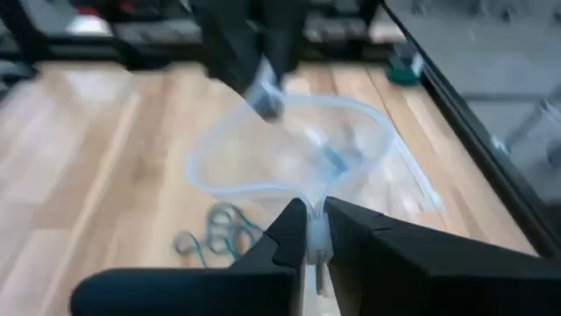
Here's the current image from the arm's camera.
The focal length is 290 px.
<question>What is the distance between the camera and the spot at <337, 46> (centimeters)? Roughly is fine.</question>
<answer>about 23 cm</answer>
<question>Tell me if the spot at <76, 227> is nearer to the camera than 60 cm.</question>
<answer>yes</answer>
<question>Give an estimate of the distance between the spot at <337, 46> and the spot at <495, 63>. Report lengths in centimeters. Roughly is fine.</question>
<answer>about 250 cm</answer>
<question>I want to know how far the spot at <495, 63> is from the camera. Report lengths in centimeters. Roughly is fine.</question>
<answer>about 209 cm</answer>
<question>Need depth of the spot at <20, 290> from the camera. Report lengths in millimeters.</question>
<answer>about 272 mm</answer>
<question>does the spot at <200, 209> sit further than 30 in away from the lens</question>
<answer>no</answer>
